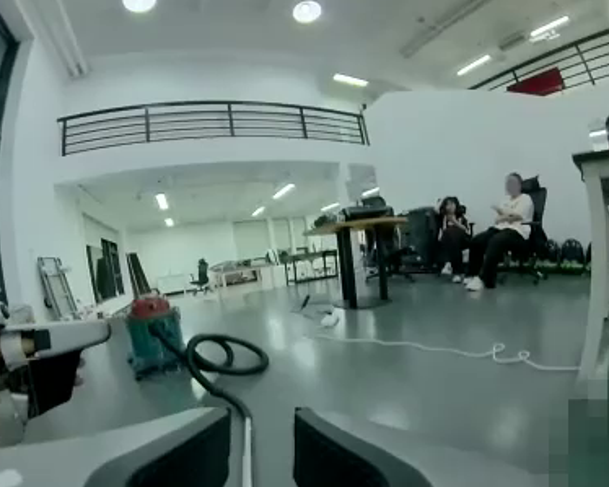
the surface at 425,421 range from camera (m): 0.60
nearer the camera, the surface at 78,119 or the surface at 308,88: surface at 78,119
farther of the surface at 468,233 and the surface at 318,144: surface at 318,144
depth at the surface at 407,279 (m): 3.38
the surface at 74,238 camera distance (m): 3.39
